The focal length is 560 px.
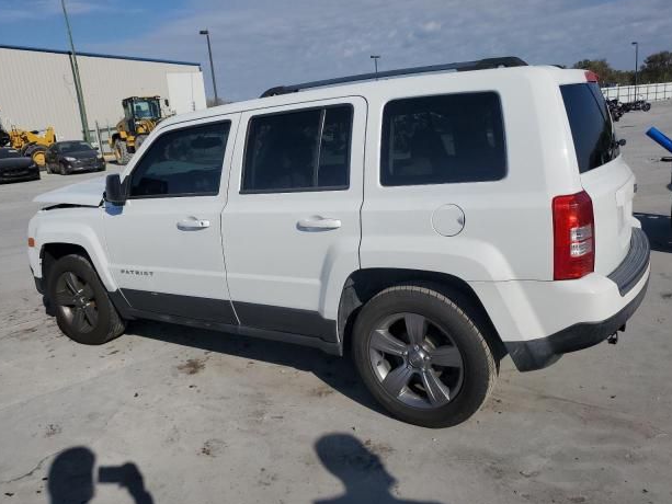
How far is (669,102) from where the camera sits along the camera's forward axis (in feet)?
196

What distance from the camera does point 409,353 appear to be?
325 centimetres

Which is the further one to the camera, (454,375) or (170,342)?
(170,342)

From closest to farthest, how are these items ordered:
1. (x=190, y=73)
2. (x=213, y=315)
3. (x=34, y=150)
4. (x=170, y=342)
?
1. (x=213, y=315)
2. (x=170, y=342)
3. (x=34, y=150)
4. (x=190, y=73)

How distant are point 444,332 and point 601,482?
1037 mm

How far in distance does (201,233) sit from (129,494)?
1.66 meters

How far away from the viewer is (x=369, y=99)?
10.5 feet

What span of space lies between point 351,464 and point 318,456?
0.66ft

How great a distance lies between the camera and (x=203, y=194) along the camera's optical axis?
385cm

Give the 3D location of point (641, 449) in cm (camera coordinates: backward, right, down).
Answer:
(-294, 161, 104)

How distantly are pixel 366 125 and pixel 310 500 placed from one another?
6.62 feet

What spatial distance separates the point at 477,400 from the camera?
310 cm

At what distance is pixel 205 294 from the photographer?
396cm

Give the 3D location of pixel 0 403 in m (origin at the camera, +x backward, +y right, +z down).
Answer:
(-4.01, -2.41, 1.09)

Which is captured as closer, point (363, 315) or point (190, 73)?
point (363, 315)

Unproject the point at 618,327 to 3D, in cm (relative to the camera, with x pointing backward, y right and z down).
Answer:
(-295, 149, 40)

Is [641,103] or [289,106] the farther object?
[641,103]

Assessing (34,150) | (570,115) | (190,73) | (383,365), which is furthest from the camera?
(190,73)

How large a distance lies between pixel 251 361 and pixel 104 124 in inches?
1976

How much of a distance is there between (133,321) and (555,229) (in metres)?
4.19

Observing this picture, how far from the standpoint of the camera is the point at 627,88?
6013 centimetres

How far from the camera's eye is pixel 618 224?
315 cm

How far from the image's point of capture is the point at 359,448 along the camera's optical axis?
3156mm
